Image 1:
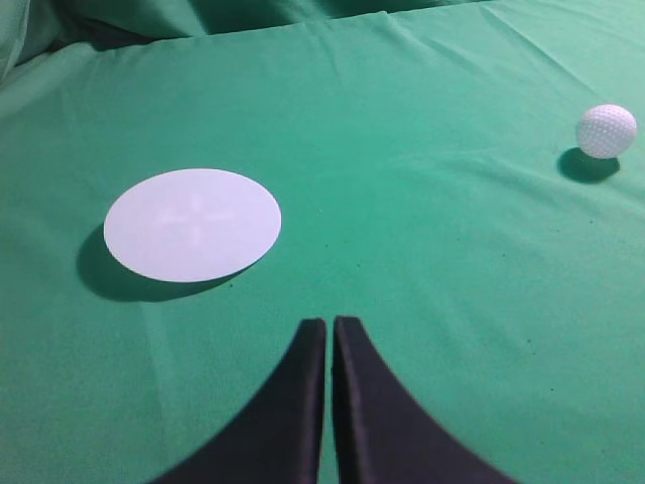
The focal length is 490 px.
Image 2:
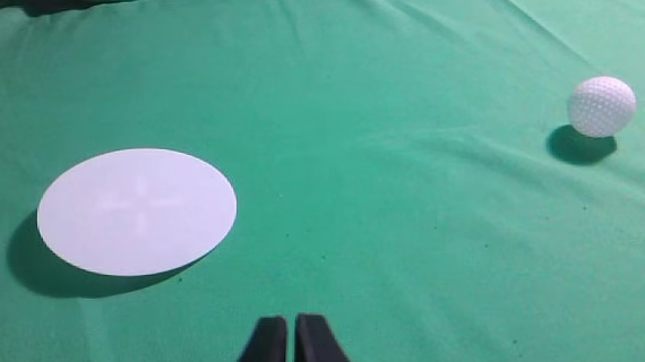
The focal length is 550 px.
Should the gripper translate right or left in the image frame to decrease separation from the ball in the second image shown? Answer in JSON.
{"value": "right"}
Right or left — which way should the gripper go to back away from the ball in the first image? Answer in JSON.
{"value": "left"}
